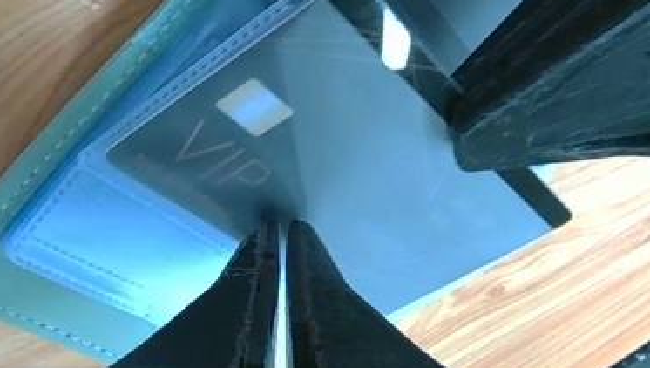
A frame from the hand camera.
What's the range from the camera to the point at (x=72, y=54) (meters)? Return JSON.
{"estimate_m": 0.124}

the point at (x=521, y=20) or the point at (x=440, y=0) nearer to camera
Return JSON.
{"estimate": "point at (x=521, y=20)"}

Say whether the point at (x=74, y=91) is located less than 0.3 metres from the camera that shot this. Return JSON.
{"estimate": true}

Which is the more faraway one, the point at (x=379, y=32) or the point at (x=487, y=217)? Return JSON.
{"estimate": "point at (x=487, y=217)"}

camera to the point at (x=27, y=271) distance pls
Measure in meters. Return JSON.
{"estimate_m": 0.138}

